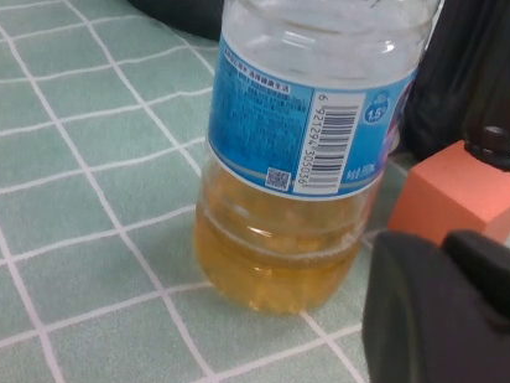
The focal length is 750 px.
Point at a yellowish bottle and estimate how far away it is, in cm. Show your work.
Location: (311, 70)
Edge pixels: (219, 40), (415, 73)
Size in the image = sqrt((415 - 219)**2 + (73 - 40)**2) = 199 px
Actual size ~ 6.0 cm
Distance = focal length * actual size / size in the image = 750 * 6.0 / 199 = 22.6 cm
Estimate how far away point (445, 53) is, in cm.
33.6
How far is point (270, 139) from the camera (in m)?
0.232
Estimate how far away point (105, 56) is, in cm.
41.4
